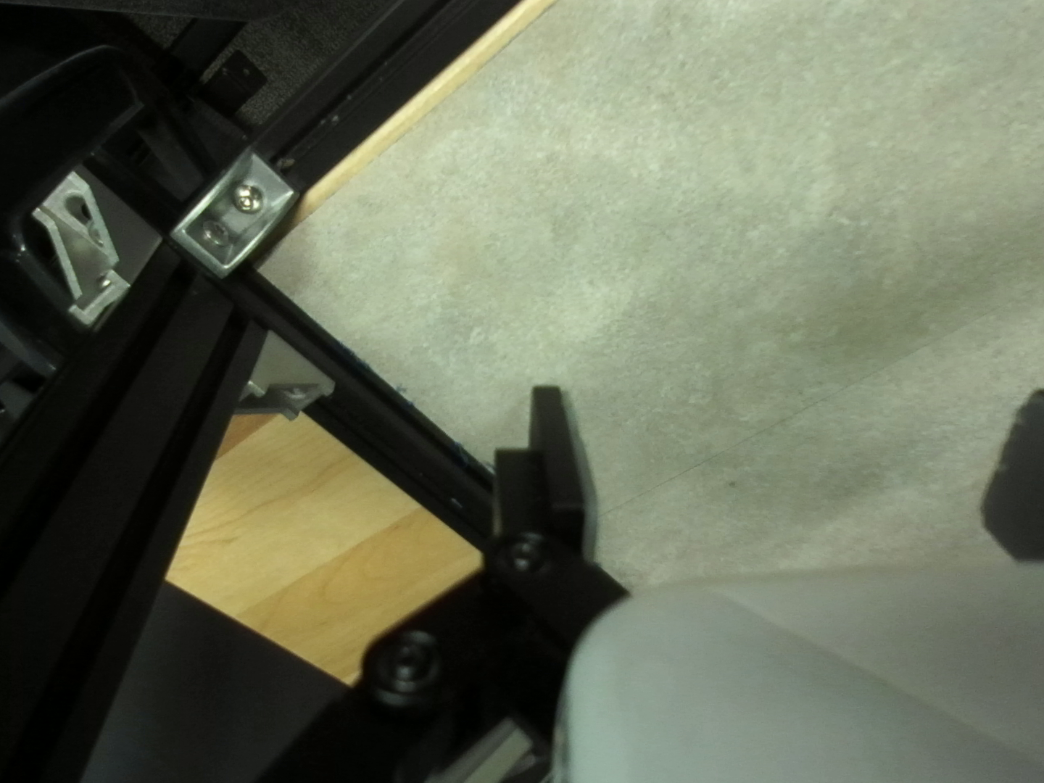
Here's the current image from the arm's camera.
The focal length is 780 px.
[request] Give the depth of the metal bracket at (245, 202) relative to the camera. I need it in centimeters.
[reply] 22.9 cm
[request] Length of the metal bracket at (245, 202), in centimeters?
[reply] 3.4 cm
